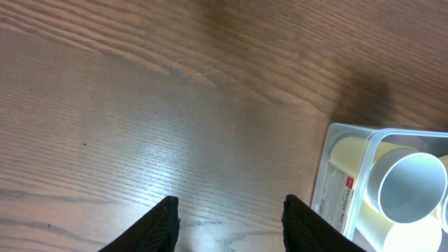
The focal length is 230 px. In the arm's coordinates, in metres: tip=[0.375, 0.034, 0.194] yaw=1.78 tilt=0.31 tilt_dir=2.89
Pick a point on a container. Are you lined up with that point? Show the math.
Container: at (367, 142)
Where the gripper would land: (202, 124)
Offset right in the image ≈ 0.160 m
Offset up in the image ≈ -0.004 m
Image right, in the arm's axes = (cos(yaw), sin(yaw)) = (cos(1.78), sin(1.78)) = (-0.208, 0.978)
Image up, in the arm's axes = (-sin(yaw), cos(yaw)) = (-0.978, -0.208)
Move = offset right · image right + offset up · image up = 0.160 · (-0.208, 0.978) + (-0.004) · (-0.978, -0.208) = (-0.029, 0.157) m
Target = tip + move = (0.375, 0.034) + (-0.029, 0.157) = (0.346, 0.191) m
Distance to move = √((-0.029)² + 0.157²) = 0.160 m
Lined up (within 0.02 m)? 0.160 ≥ 0.02, so no
